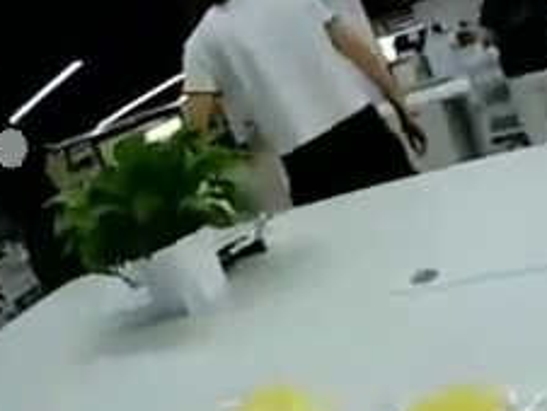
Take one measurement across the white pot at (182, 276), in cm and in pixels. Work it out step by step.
True span ≈ 13.7 cm
Opposite edges: (151, 296), (217, 261)
Apparent span = √((217 − 151)² + (296 − 261)²) = 75 px
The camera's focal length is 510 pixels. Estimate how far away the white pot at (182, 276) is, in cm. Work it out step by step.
Distance from the camera = focal length × true span ÷ apparent span = 510 × 13.7 ÷ 75 = 93.2 cm
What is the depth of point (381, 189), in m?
1.22
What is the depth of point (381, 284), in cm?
69.0
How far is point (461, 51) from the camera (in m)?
5.34
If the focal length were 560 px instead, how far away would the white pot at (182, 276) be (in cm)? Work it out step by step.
Distance from the camera = focal length × true span ÷ apparent span = 560 × 13.7 ÷ 75 = 102.3 cm
